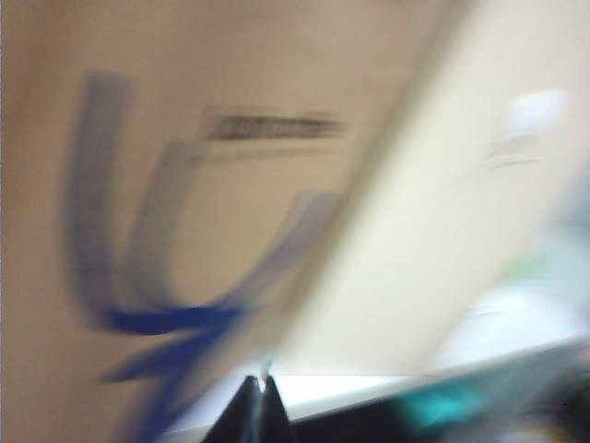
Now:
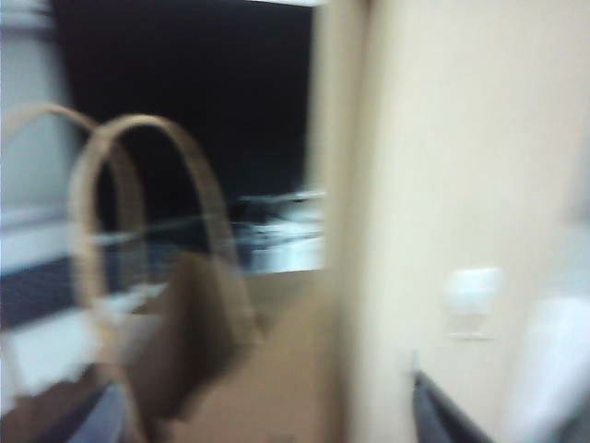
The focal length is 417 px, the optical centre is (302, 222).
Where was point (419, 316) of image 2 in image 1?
[466, 110]
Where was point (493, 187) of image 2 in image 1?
[569, 25]
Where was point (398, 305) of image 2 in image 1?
[459, 80]
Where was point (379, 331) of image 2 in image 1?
[432, 97]
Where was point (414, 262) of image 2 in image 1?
[489, 44]
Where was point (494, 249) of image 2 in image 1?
[543, 92]
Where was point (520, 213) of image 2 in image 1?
[574, 72]
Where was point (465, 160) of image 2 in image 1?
out of view
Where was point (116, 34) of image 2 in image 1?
out of view
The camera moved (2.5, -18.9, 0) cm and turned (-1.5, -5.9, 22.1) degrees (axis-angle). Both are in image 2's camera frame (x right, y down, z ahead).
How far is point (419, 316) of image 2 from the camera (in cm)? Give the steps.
In image 1: (466, 110)
Lens distortion: small
Without the rotation = (466, 110) rotated by (1.5, 5.9, -22.1) degrees = (458, 29)
Parallax in y = 29 - 316 = -287 px
Pixels from centre = 29 - 222 = -193 px
Depth = (focal length * move down - pixels from centre * move ahead) / parallax = (417 * (-18.9) - (-193) * 0) / (-287) = (-7881.3 - 0) / (-287) = -7881.3 / (-287) = 27.5 cm
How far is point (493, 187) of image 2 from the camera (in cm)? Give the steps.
In image 1: (569, 25)
Lens distortion: small
Without the rotation = (569, 25) rotated by (1.5, 5.9, -22.1) degrees = (531, -104)
Parallax in y = -104 - 187 = -291 px
Pixels from centre = -104 - 222 = -326 px
Depth = (focal length * move down - pixels from centre * move ahead) / parallax = (417 * (-18.9) - (-326) * 0) / (-291) = (-7881.3 - 0) / (-291) = -7881.3 / (-291) = 27.1 cm
